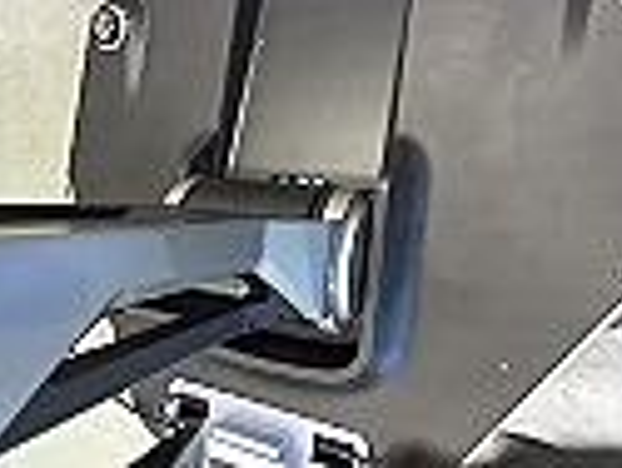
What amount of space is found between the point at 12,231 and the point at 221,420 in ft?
1.237

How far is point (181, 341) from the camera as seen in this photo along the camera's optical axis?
223 mm

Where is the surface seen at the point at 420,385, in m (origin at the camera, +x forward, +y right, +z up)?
(0.380, 0.091, -0.127)

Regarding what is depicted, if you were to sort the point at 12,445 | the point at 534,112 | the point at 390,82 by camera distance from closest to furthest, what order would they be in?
the point at 12,445 → the point at 534,112 → the point at 390,82

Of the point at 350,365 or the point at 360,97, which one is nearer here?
the point at 350,365

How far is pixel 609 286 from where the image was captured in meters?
0.342

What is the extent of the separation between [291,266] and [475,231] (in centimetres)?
17.1

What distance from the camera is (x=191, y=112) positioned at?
1.647 feet

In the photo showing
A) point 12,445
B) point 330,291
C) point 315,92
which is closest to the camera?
point 12,445

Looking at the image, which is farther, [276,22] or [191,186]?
[276,22]

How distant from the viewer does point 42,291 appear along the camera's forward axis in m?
0.139

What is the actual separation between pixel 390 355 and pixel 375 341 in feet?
0.076

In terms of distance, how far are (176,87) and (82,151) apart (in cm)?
16.0

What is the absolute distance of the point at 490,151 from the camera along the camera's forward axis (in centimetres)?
37.8

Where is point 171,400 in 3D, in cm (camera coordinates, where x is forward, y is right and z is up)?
(49.6, -15.6, -18.7)

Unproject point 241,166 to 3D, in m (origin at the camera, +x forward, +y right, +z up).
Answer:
(0.511, -0.080, 0.077)

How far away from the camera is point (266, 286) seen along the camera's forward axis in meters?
0.294

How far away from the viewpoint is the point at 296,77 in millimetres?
499

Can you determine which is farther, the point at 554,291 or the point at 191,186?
the point at 191,186

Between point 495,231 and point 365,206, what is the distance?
0.356 feet

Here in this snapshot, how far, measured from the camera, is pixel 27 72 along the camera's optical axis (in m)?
0.953

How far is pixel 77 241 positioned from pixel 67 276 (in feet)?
0.040

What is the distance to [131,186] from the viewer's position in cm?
53.0
